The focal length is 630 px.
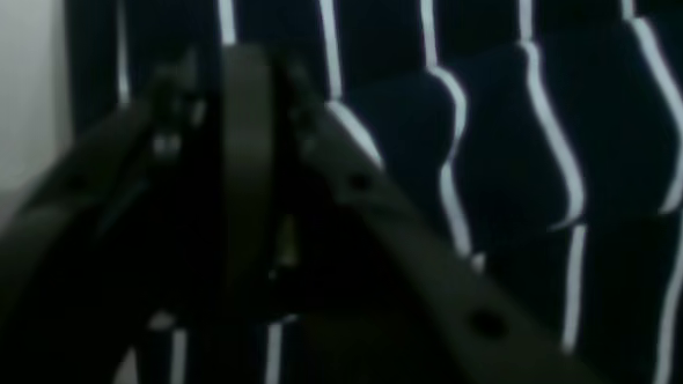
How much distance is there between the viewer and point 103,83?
14.9 centimetres

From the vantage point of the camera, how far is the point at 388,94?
0.156 metres

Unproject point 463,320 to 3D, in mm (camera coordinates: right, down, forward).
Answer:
(11, 12, 65)

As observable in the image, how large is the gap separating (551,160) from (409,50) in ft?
0.139

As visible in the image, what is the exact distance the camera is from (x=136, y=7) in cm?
13.8

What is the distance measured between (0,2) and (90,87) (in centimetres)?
3.6

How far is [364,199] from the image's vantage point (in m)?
0.083

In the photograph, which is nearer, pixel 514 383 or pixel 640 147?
pixel 514 383

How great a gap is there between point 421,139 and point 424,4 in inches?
1.43

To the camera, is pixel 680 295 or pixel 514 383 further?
pixel 680 295

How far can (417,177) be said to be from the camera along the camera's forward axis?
0.156m

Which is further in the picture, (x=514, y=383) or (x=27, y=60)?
(x=27, y=60)

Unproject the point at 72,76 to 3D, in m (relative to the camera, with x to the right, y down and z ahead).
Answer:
(-0.069, -0.029, 0.152)

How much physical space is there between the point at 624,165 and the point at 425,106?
0.166ft

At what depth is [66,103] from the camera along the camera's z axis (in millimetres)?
159

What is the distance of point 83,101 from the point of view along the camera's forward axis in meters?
0.151

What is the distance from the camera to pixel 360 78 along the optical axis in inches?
6.20

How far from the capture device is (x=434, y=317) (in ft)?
0.212

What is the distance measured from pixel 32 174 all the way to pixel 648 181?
15.8 cm

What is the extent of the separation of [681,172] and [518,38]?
0.051m

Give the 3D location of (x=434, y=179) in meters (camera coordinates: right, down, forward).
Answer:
(0.021, -0.003, 0.156)
